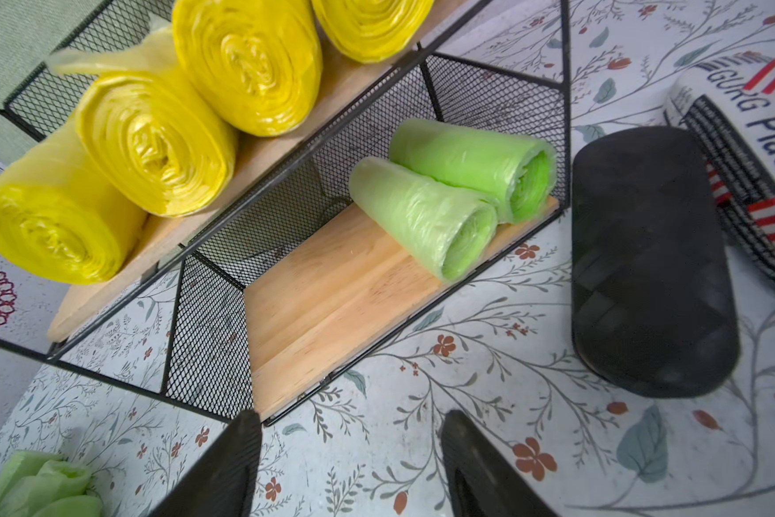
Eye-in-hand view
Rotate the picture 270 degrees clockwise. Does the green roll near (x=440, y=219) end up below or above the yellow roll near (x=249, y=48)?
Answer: Above
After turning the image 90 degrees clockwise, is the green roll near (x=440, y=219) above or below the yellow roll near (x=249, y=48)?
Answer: Below
